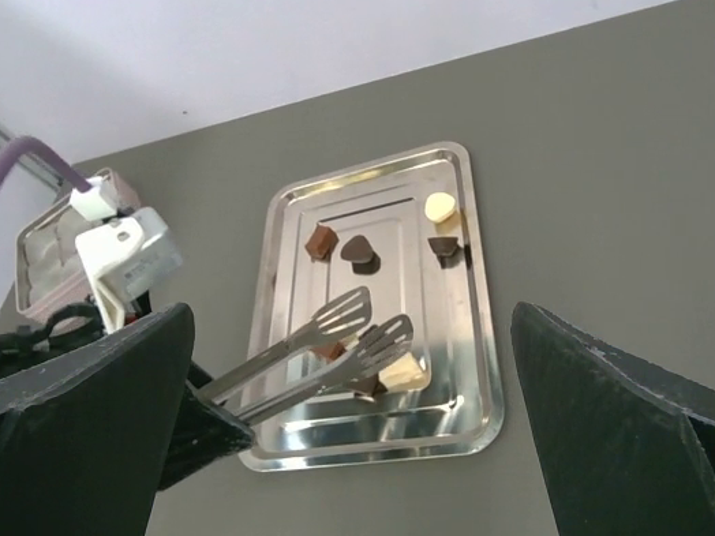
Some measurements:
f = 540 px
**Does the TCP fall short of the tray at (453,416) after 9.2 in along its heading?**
No.

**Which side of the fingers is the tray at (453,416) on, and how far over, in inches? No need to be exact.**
3 to the right

